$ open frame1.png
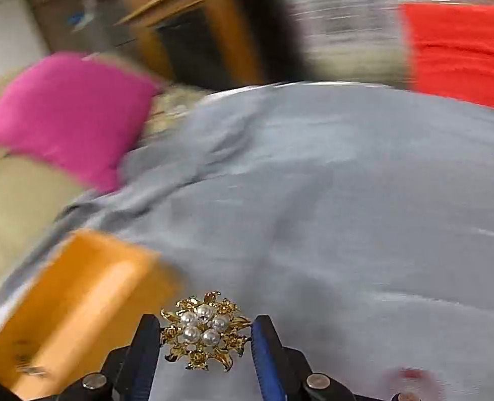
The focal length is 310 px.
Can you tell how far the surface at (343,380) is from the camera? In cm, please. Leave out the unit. 20.3
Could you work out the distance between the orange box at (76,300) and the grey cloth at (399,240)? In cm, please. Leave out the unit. 41.7
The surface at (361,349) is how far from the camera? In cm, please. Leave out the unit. 22.3
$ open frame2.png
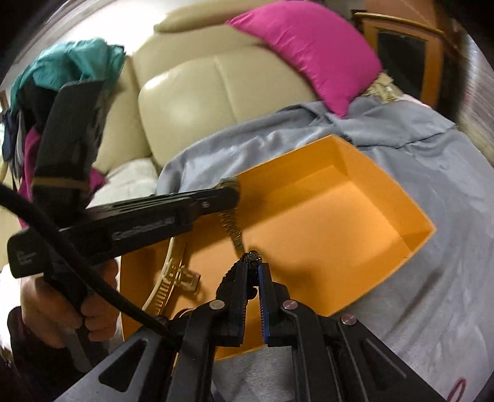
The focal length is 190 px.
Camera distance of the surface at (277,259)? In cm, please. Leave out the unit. 21.8
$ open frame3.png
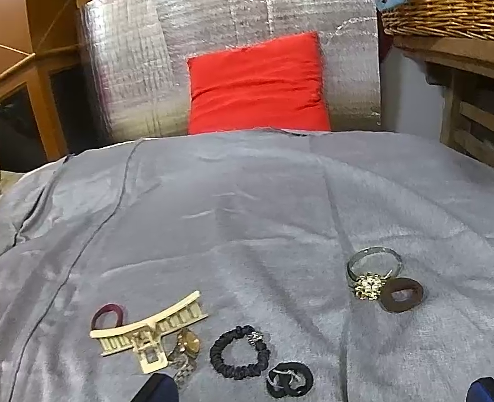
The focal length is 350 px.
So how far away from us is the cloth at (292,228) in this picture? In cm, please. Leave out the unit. 45.1
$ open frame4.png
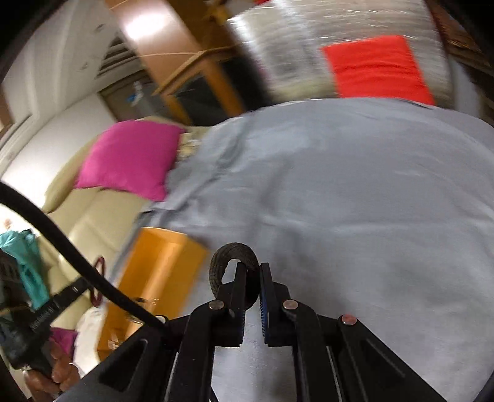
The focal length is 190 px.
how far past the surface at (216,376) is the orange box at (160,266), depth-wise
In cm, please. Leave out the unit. 20.0
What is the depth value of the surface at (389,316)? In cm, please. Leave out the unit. 13.7
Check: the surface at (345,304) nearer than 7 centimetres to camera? No
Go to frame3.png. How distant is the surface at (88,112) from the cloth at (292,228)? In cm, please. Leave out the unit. 106.3
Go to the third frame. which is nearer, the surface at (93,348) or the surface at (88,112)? surface at (93,348)
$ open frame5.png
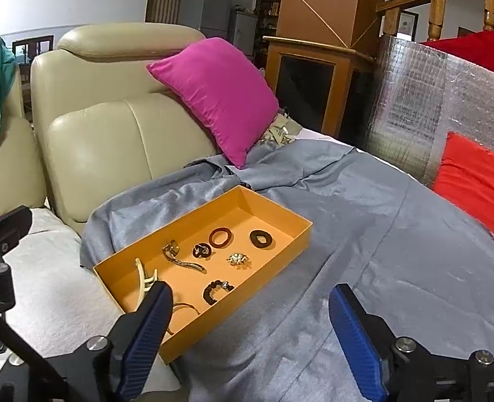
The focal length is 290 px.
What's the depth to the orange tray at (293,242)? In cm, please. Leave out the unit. 50.9
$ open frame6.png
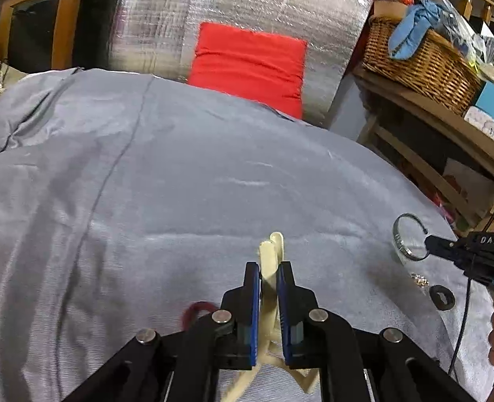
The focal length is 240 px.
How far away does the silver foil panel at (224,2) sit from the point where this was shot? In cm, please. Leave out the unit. 67.3
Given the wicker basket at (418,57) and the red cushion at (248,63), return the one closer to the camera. wicker basket
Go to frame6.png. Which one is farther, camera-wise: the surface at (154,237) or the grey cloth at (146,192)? grey cloth at (146,192)
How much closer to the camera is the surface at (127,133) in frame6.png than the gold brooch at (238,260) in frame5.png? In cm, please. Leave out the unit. 10.2
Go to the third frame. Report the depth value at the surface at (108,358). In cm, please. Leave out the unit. 31.6
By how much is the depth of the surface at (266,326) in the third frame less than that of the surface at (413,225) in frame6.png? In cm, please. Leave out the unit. 8.5
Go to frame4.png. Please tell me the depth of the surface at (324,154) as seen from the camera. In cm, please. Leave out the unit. 39.5
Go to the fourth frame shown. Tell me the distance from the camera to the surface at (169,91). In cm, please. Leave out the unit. 81.1
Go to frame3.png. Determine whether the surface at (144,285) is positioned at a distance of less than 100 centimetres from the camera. Yes
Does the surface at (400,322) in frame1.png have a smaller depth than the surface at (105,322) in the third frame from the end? Yes
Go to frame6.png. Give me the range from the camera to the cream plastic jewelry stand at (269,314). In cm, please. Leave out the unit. 12.1
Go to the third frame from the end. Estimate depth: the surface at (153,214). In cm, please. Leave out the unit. 58.3
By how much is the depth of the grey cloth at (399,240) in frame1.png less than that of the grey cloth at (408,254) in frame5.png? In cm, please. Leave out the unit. 30.5
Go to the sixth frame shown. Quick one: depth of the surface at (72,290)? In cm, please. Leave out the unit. 17.4
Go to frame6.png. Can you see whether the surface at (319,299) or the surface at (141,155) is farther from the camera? surface at (141,155)
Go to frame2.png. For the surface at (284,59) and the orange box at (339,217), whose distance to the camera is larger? surface at (284,59)
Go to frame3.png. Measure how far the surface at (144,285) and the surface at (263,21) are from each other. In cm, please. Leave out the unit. 91.3
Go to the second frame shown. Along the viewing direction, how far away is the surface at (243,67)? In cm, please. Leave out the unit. 36.4
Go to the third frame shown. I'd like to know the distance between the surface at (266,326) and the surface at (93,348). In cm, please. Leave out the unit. 19.9
